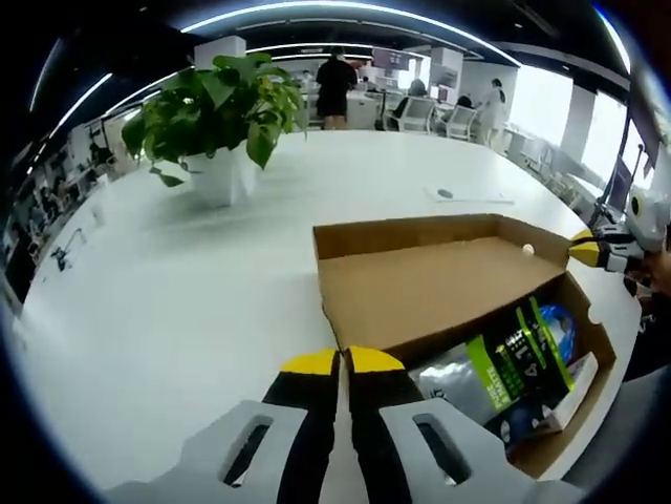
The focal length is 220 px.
<question>From the camera, how far is point (x=200, y=337)? Reply in plain English.</question>
<answer>Point (x=200, y=337) sits about 204 millimeters away.</answer>
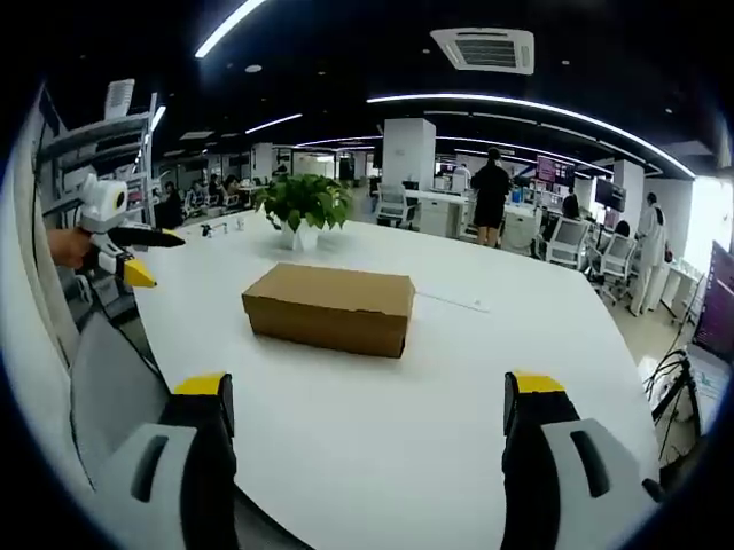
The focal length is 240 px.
<question>From the camera, how far is point (x=216, y=199)? Reply in plain English.</question>
<answer>Point (x=216, y=199) sits about 5067 millimeters away.</answer>
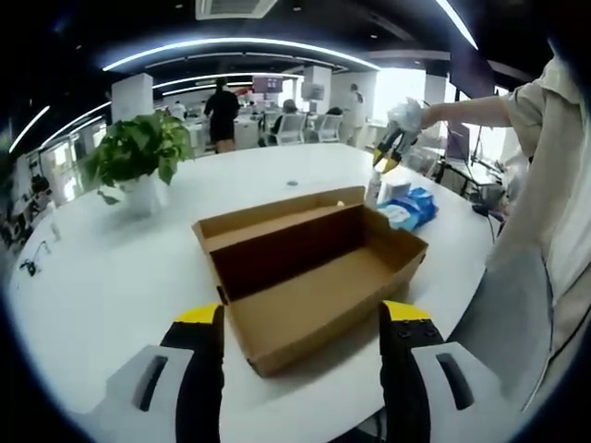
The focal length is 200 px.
<question>From the camera, how far is point (x=177, y=75)? Reply in plain English.</question>
<answer>Point (x=177, y=75) sits about 3769 millimeters away.</answer>
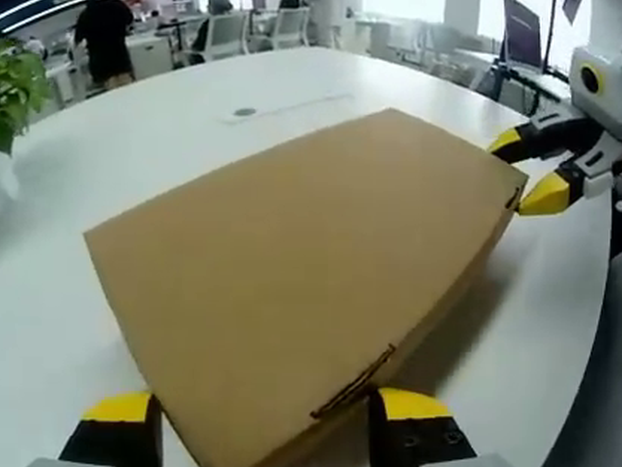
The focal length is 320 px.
<question>From the camera, how far is point (x=294, y=252)? Reply in plain English.</question>
<answer>Point (x=294, y=252) sits about 136 millimeters away.</answer>
